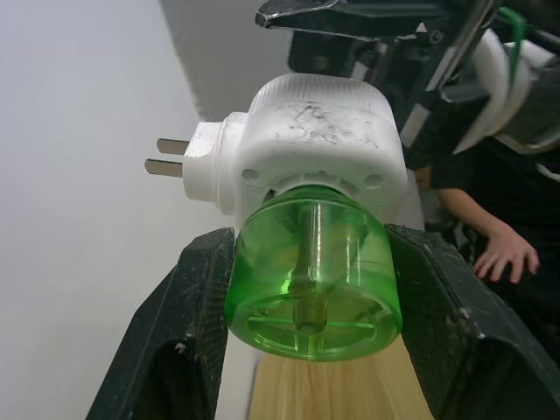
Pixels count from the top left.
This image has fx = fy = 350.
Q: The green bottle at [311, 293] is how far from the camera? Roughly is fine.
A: 3 in
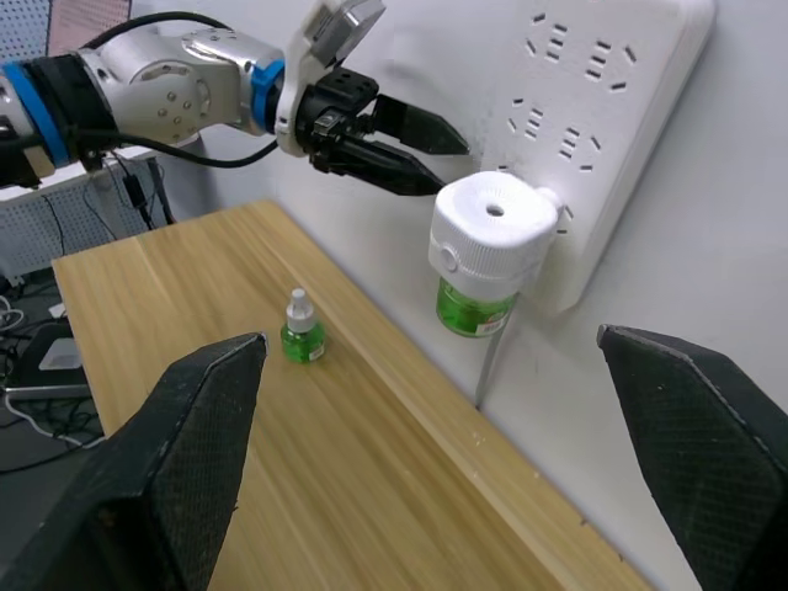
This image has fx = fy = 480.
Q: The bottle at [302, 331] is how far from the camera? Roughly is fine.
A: 18 in
